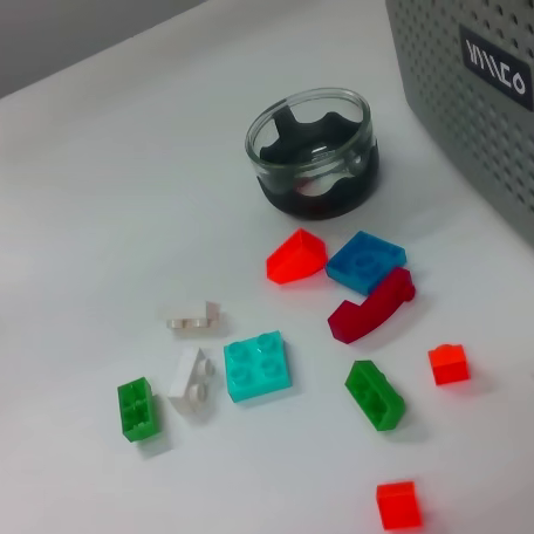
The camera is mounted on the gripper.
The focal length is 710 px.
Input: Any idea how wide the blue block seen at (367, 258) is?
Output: Close to 3.4 cm.
